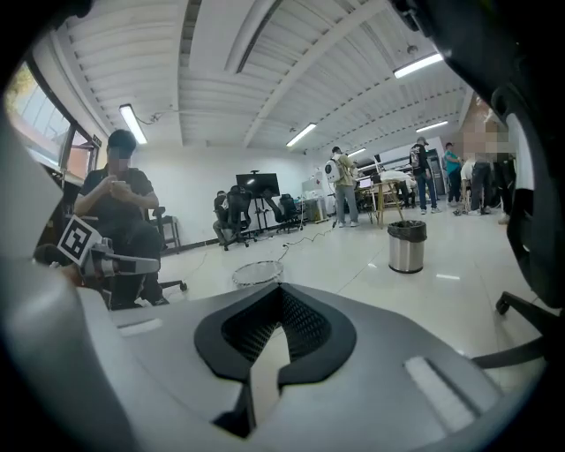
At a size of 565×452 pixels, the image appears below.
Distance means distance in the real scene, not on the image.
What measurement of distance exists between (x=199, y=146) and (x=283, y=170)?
2811 millimetres

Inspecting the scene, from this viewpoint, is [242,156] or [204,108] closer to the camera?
[204,108]

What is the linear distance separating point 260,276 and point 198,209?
329.7 centimetres

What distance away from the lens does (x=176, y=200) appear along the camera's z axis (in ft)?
9.35

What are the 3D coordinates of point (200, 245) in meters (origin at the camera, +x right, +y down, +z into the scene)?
(-2.090, 0.625, 3.107)

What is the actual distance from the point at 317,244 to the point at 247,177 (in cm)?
262.0

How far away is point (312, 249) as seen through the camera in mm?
1579

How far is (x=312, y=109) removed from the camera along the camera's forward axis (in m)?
2.66

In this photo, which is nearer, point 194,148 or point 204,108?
point 204,108

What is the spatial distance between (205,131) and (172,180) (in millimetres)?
1516

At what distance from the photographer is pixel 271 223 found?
4029mm

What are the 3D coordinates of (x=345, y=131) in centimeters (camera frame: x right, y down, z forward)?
(218.4, -307.5, 379.8)

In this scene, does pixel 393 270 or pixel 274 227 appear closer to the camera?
pixel 393 270

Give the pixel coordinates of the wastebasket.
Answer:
[407, 251]

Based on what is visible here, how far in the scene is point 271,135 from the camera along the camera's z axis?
3.67 meters

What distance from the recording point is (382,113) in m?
2.63

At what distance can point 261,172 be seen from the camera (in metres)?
4.10

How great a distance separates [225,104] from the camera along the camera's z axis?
210.0 cm
